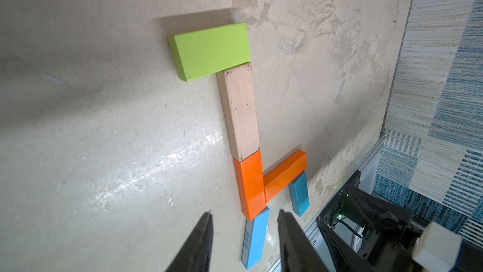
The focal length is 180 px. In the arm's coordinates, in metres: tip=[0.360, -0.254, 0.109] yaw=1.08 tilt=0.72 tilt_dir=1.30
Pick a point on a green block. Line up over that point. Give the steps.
Green block: pixel (208, 50)
Going straight down, the gripper lands at: (188, 158)
Offset right in the picture ≈ 0.018 m
Offset up in the picture ≈ 0.081 m
Picture right, in the arm's axes = (cos(yaw), sin(yaw)) = (cos(1.08), sin(1.08)) = (0.471, 0.882)
Picture up, in the arm's axes = (-sin(yaw), cos(yaw)) = (-0.882, 0.471)
Move = offset right * picture right + offset up * picture up = 0.018 * (0.471, 0.882) + 0.081 * (-0.882, 0.471) = (-0.063, 0.054) m
Target = tip + move = (0.360, -0.254) + (-0.063, 0.054) = (0.297, -0.200) m
Length of the move = sqrt((-0.063)^2 + 0.054^2) = 0.083 m
Lined up to begin with (within 0.02 m)? 0.083 >= 0.02, so no
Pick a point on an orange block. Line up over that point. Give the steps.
Orange block: pixel (290, 168)
Going straight down, the gripper lands at: (188, 158)
Offset right in the picture ≈ 0.136 m
Offset up in the picture ≈ -0.062 m
Picture right, in the arm's axes = (cos(yaw), sin(yaw)) = (cos(1.08), sin(1.08)) = (0.471, 0.882)
Picture up, in the arm's axes = (-sin(yaw), cos(yaw)) = (-0.882, 0.471)
Move = offset right * picture right + offset up * picture up = 0.136 * (0.471, 0.882) + (-0.062) * (-0.882, 0.471) = (0.119, 0.091) m
Target = tip + move = (0.360, -0.254) + (0.119, 0.091) = (0.479, -0.163) m
Length of the move = sqrt(0.119^2 + 0.091^2) = 0.150 m
Lined up to begin with (within 0.02 m)? 0.150 >= 0.02, so no
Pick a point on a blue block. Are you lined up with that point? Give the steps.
Blue block: pixel (256, 225)
Going straight down, the gripper lands at: (188, 158)
Offset right in the picture ≈ 0.076 m
Offset up in the picture ≈ -0.119 m
Picture right, in the arm's axes = (cos(yaw), sin(yaw)) = (cos(1.08), sin(1.08)) = (0.471, 0.882)
Picture up, in the arm's axes = (-sin(yaw), cos(yaw)) = (-0.882, 0.471)
Move = offset right * picture right + offset up * picture up = 0.076 * (0.471, 0.882) + (-0.119) * (-0.882, 0.471) = (0.141, 0.011) m
Target = tip + move = (0.360, -0.254) + (0.141, 0.011) = (0.501, -0.243) m
Length of the move = sqrt(0.141^2 + 0.011^2) = 0.141 m
Lined up (within 0.02 m)? 0.141 >= 0.02, so no
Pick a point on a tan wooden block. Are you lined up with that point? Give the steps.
Tan wooden block: pixel (235, 78)
Going straight down, the gripper lands at: (188, 158)
Offset right in the picture ≈ 0.041 m
Offset up in the picture ≈ 0.061 m
Picture right, in the arm's axes = (cos(yaw), sin(yaw)) = (cos(1.08), sin(1.08)) = (0.471, 0.882)
Picture up, in the arm's axes = (-sin(yaw), cos(yaw)) = (-0.882, 0.471)
Move = offset right * picture right + offset up * picture up = 0.041 * (0.471, 0.882) + 0.061 * (-0.882, 0.471) = (-0.034, 0.065) m
Target = tip + move = (0.360, -0.254) + (-0.034, 0.065) = (0.326, -0.189) m
Length of the move = sqrt((-0.034)^2 + 0.065^2) = 0.073 m
Lined up (within 0.02 m)? 0.073 >= 0.02, so no
